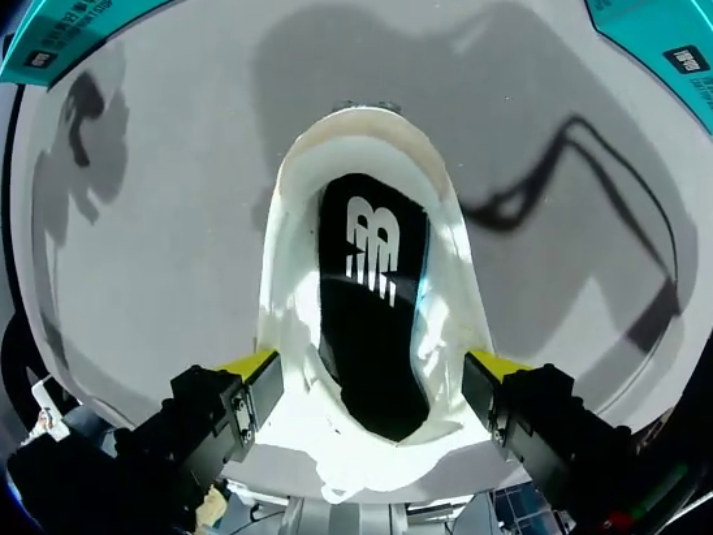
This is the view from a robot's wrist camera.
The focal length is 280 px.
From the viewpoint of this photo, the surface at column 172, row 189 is 18.4 cm away.
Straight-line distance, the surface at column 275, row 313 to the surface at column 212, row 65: 20.0 cm.
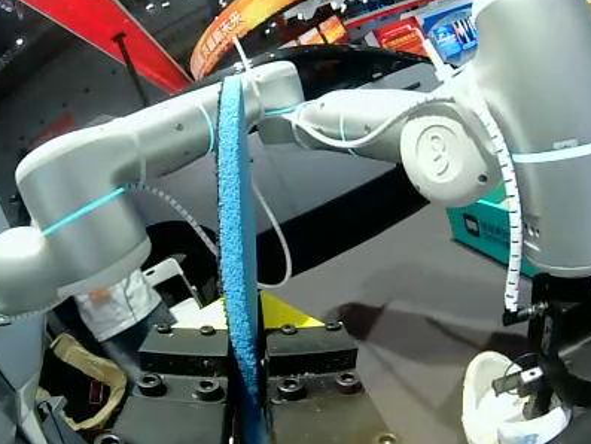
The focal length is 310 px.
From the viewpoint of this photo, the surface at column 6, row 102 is 450.8 cm away.
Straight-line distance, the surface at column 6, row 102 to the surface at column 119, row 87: 302.0 cm.
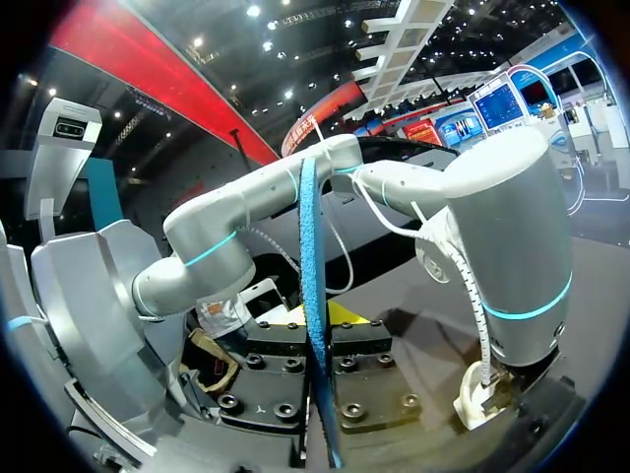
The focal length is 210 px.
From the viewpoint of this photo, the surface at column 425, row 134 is 627.5 cm away.
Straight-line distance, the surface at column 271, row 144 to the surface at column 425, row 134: 558.0 cm.
